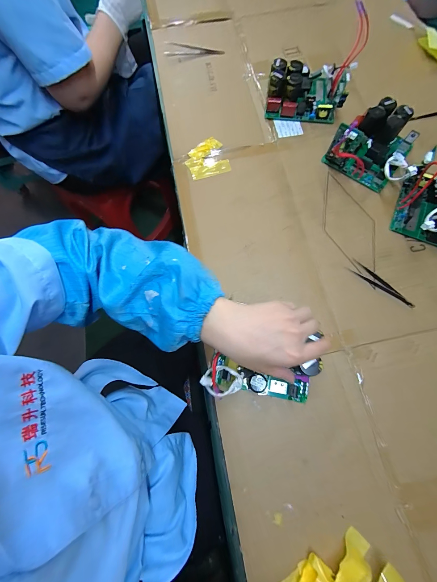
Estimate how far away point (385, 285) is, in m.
0.388
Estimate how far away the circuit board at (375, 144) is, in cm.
44.1
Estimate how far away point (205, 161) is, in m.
0.460
